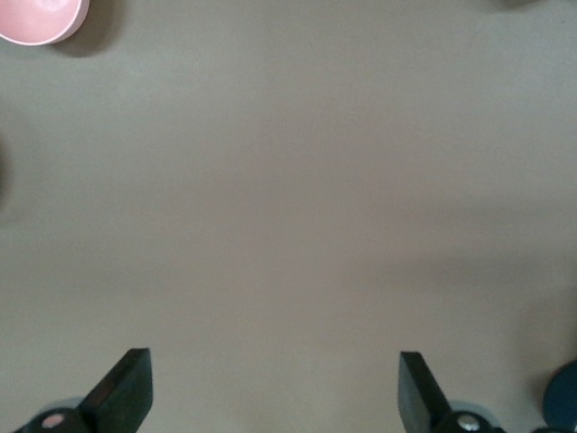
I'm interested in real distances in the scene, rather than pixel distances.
* **line length point 115,38 to point 281,298:** 41.2 centimeters
* **camera-to-point 360,197 distance:** 56.6 centimeters
* **nearest to cam (point 115,38|point 180,360):** point 115,38
